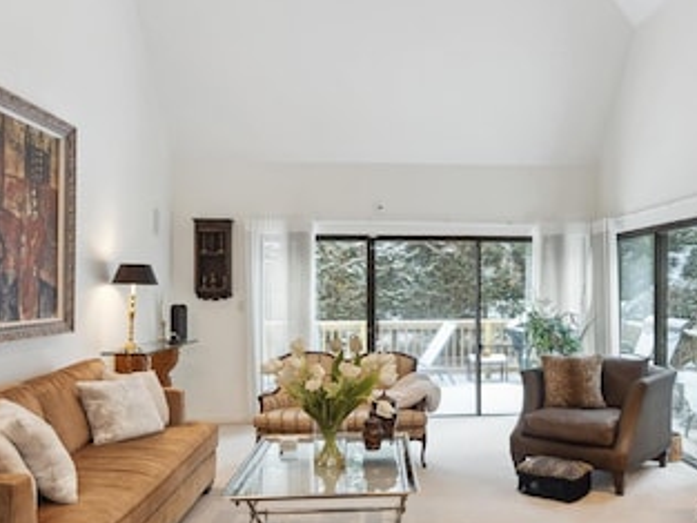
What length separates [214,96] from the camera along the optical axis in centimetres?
699

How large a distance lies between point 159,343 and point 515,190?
12.1 feet

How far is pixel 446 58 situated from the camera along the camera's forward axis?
6580mm

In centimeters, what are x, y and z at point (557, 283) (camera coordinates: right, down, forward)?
(213, 23, 738)

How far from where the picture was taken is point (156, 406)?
4858 millimetres

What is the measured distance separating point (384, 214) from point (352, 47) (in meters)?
1.70

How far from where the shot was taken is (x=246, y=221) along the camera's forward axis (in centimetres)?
742

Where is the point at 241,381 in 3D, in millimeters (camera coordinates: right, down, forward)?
(-1000, 1157, 7377)

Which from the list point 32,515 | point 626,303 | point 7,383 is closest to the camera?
point 32,515

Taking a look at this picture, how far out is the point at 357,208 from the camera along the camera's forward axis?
747 centimetres

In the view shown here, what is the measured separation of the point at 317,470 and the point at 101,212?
2765 mm

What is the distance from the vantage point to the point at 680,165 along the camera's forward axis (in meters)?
5.38

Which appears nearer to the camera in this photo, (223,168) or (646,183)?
(646,183)

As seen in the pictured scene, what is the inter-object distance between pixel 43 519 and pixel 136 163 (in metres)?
3.79

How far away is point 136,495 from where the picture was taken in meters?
3.51

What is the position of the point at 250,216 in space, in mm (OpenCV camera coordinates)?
(-927, -435, 7449)

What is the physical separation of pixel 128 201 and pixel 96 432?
229 cm

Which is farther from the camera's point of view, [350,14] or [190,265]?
[190,265]

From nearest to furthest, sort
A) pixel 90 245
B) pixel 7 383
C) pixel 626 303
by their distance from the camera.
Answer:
1. pixel 7 383
2. pixel 90 245
3. pixel 626 303

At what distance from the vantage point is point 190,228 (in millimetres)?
7436

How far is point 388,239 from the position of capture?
7.53 metres

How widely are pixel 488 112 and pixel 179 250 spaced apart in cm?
324

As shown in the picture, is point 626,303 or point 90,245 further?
point 626,303
